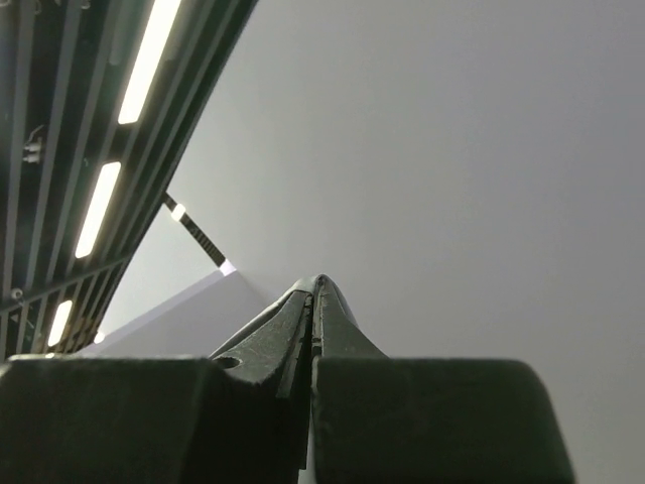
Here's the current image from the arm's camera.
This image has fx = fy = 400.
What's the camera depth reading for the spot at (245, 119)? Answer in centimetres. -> Around 85.1 centimeters
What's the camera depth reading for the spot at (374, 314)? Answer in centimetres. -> Around 87.5 centimeters
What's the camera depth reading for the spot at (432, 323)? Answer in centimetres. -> Around 80.6 centimeters
